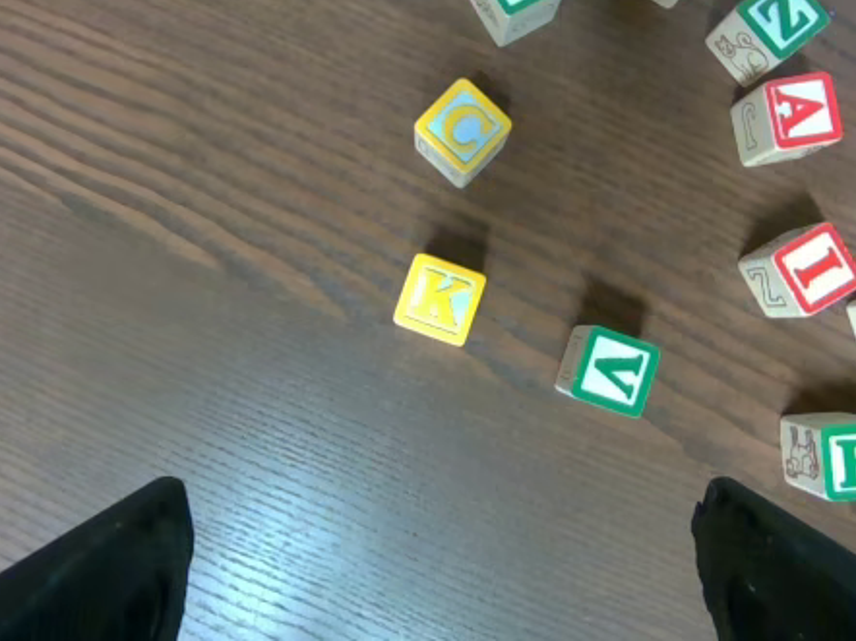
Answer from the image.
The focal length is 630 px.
In gripper-forward terms, how far away is the yellow-faced cube @ (440, 299) from the tips, in millimeters?
Answer:
153
How far laterally do the gripper fingers have to travel to be aligned with the yellow-faced cube @ (440, 299), in millimeters?
Answer:
1 right
